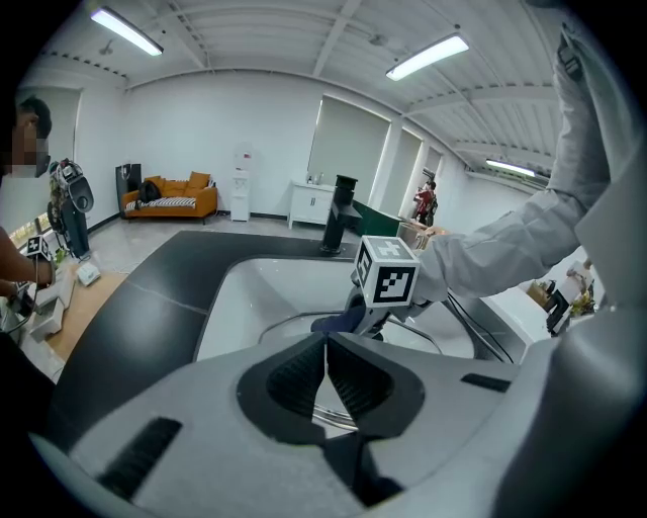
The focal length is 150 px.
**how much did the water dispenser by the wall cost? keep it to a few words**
can't tell from the photo

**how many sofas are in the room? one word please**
one

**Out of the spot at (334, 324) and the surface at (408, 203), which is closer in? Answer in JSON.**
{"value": "spot at (334, 324)"}

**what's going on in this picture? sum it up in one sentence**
a wrist camera looks past a dark gripper at a white sink set in a black countertop, with another arm wearing a black and white marker cube reaching in and a big white room with people and furniture behind.

